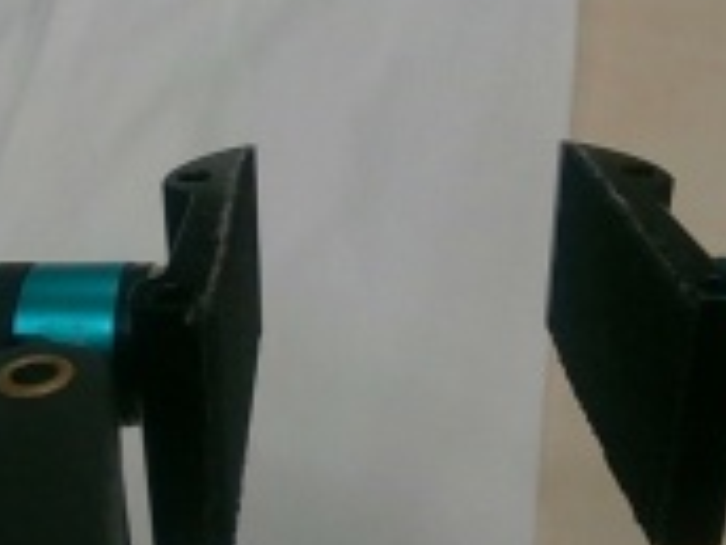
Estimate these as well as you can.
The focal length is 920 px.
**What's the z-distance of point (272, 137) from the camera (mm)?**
203 millimeters

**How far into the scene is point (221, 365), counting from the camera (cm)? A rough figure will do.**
8 centimeters

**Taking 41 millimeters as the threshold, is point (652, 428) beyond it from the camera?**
yes

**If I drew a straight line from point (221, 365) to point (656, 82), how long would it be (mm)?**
196 millimeters

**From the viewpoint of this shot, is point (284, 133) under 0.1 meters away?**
no

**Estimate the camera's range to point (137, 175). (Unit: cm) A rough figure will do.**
20 centimeters

